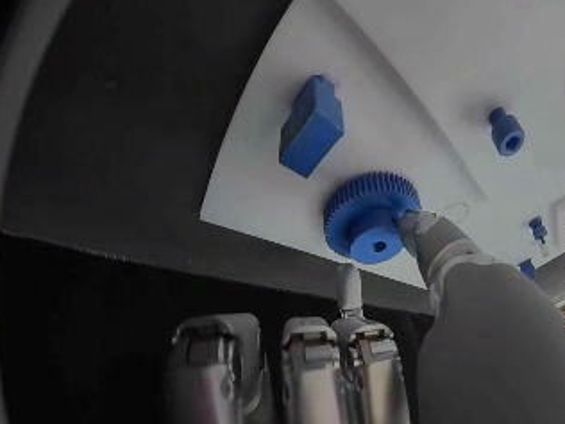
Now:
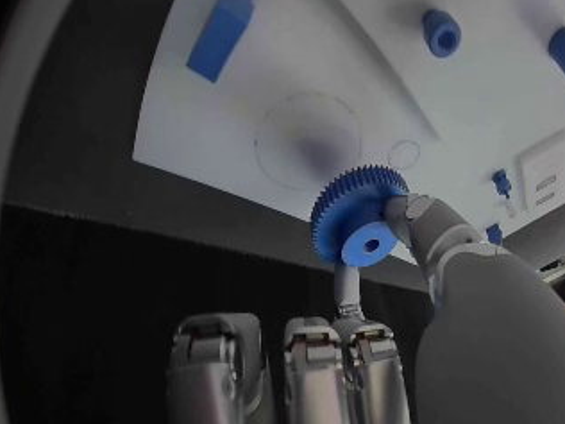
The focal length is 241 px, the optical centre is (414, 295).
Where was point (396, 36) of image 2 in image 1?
[463, 129]
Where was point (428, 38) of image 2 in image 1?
[497, 142]
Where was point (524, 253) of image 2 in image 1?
[552, 279]
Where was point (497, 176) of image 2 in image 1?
[534, 222]
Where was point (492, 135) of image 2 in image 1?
[533, 191]
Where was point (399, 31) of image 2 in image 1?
[467, 125]
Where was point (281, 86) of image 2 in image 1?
[352, 163]
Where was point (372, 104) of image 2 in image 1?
[432, 176]
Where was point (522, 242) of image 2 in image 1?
[551, 271]
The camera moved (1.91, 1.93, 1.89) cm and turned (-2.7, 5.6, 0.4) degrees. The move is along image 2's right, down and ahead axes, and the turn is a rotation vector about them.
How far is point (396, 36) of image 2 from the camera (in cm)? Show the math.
Match in image 1: (463, 129)
Lens distortion: too large to triangulate
Depth ≈ 7.3 cm
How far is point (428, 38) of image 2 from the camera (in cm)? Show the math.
Match in image 1: (497, 142)
Lens distortion: too large to triangulate
Depth ≈ 6.8 cm
